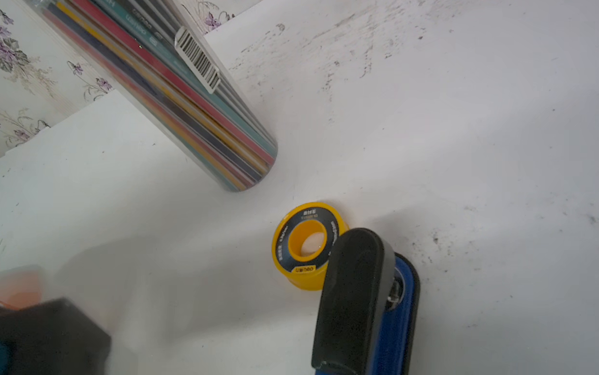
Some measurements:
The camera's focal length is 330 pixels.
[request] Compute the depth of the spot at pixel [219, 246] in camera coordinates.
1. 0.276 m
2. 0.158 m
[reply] 1.
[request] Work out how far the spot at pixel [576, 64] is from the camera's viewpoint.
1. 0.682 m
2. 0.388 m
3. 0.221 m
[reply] 3.
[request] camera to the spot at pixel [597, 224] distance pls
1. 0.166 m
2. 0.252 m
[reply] 1.
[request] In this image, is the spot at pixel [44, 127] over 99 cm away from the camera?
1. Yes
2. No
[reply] 2.
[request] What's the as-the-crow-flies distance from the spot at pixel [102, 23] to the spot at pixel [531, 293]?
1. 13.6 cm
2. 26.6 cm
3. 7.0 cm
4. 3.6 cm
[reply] 2.
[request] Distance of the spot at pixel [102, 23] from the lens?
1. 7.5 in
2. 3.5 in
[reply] 1.
